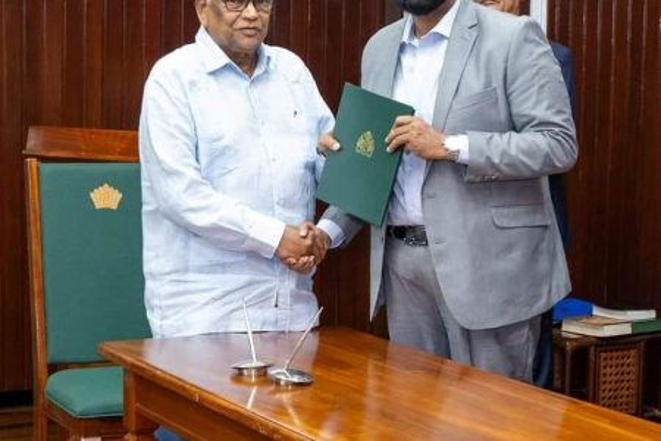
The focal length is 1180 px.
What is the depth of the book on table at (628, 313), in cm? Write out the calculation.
Opposite edges: (592, 311), (657, 315)
Physical size ≈ 23.5 cm
Size in pixels = √((657 − 592)² + (315 − 311)²) = 65 px
Depth = focal length × physical size / size in pixels = 1180 × 23.5 / 65 = 426.6 cm
